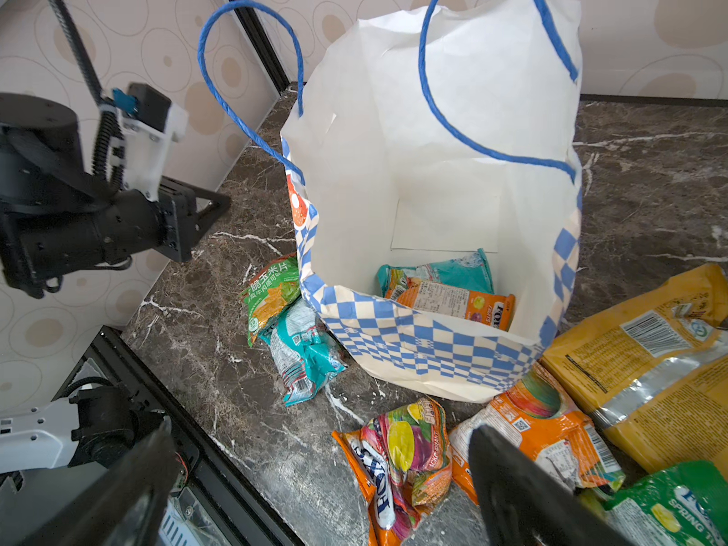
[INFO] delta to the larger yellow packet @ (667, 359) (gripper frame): 13 inches right, 4 inches down, 7 inches forward.
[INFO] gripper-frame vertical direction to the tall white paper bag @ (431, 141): Up.
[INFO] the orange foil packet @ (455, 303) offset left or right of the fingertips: 6 inches right.
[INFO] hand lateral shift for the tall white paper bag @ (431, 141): 5 inches right.
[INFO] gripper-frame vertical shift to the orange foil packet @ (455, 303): 4 inches down.
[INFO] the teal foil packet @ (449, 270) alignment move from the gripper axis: 7 inches right, 4 inches down.
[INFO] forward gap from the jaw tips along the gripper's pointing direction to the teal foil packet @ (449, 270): 13 inches.
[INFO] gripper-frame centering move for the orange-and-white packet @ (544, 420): 8 inches right, 7 inches down.
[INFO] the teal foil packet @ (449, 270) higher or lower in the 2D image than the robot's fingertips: Higher.
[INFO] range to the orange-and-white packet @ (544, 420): 12 inches.
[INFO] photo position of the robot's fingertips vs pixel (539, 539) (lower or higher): Higher.
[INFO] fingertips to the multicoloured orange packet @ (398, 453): 3 inches right, 8 inches down, 6 inches forward.
